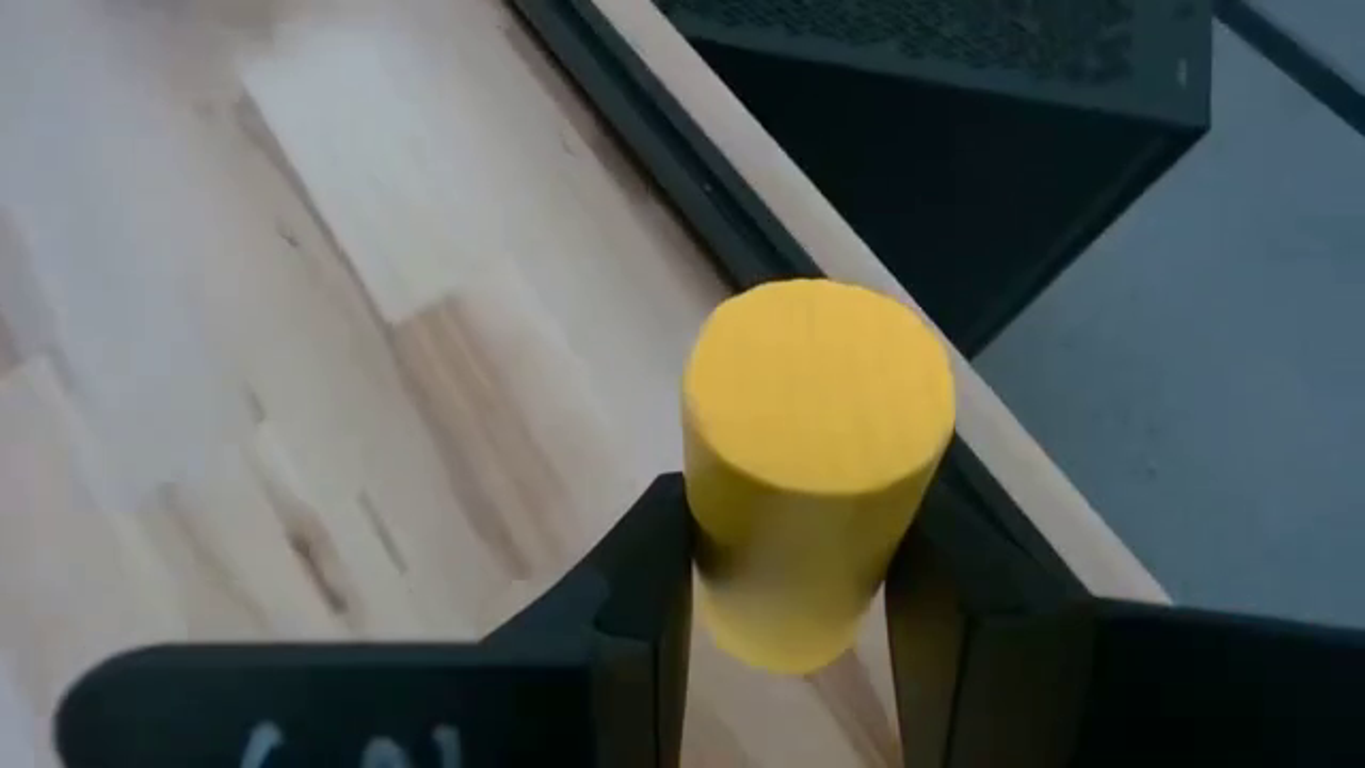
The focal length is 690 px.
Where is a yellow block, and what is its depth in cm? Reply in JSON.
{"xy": [817, 380], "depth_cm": 7.6}
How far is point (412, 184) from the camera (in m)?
0.236
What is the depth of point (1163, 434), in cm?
106.6
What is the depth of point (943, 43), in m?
0.588
